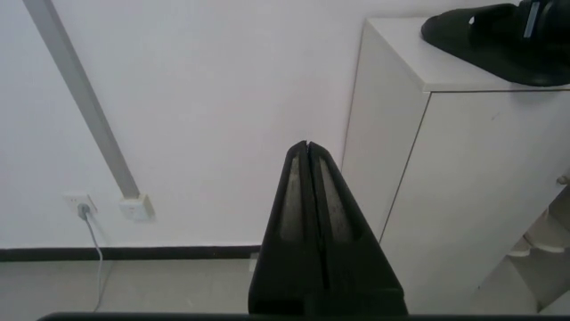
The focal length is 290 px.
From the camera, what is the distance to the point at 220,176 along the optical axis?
81.1 centimetres

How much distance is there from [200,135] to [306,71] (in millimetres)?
308

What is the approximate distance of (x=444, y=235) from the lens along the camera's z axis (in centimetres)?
52.7

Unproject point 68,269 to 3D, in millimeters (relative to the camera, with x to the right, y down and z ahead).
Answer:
(-749, 369, 1004)

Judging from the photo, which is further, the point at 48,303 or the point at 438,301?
the point at 48,303

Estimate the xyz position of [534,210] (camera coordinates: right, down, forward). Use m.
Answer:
(0.449, 0.081, 0.494)

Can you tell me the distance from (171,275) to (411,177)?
89.7 centimetres

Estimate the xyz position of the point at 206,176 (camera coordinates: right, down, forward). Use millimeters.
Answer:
(-211, 34, 812)

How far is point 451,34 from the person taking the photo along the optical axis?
402mm

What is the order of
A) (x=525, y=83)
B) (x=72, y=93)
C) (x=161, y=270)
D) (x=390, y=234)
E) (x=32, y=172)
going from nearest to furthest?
1. (x=525, y=83)
2. (x=390, y=234)
3. (x=72, y=93)
4. (x=32, y=172)
5. (x=161, y=270)

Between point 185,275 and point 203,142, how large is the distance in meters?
0.533

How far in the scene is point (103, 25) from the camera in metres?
0.576

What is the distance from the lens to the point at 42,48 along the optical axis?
23.32 inches

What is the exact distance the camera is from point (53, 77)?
2.060 feet

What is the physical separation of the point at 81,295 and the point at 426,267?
105.9 centimetres

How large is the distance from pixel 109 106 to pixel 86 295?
0.682 m

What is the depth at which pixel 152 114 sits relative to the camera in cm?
69.3

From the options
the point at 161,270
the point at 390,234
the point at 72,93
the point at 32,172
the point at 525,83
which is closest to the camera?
the point at 525,83

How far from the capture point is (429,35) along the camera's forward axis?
43.9 cm

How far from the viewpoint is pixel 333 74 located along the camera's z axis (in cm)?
64.2

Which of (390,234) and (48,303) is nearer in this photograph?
(390,234)

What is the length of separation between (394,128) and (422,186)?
0.099m

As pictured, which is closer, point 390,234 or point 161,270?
point 390,234
